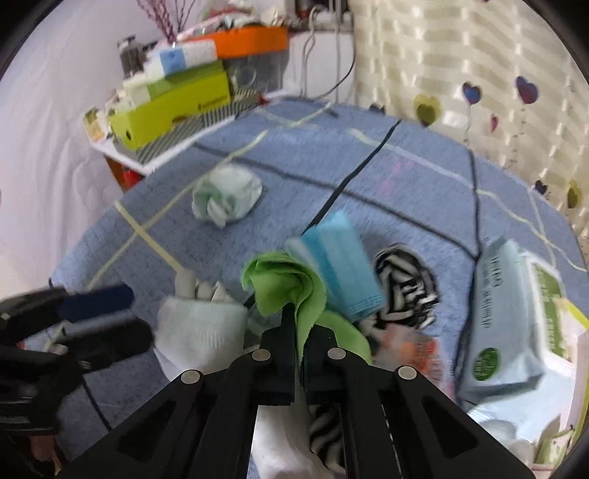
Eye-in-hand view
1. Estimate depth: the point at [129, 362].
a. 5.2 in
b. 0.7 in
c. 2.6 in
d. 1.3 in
a
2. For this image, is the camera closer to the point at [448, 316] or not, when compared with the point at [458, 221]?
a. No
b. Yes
b
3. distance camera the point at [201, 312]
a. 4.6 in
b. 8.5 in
a
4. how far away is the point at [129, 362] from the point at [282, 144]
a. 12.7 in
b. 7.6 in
a
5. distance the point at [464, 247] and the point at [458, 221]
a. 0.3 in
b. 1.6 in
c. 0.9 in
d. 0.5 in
b
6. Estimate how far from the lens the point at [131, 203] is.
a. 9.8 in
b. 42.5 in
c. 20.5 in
a
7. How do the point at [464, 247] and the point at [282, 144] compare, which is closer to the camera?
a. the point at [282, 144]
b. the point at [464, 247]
b
